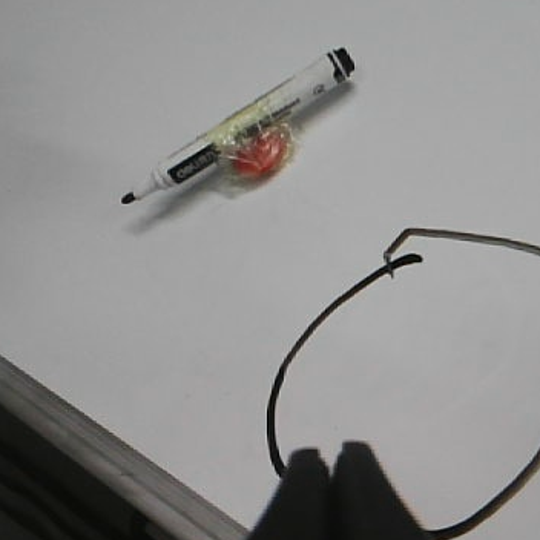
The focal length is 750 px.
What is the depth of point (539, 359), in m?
0.29
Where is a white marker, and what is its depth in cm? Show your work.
Location: (195, 160)
Opposite edges: (138, 199), (350, 57)
Apparent size = √((350 − 138)² + (199 − 57)²) = 255 px
Physical size ≈ 13.2 cm
Distance from the camera = focal length × physical size / apparent size = 750 × 13.2 / 255 = 38.8 cm
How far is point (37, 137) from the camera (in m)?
0.47
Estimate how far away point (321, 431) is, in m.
0.32
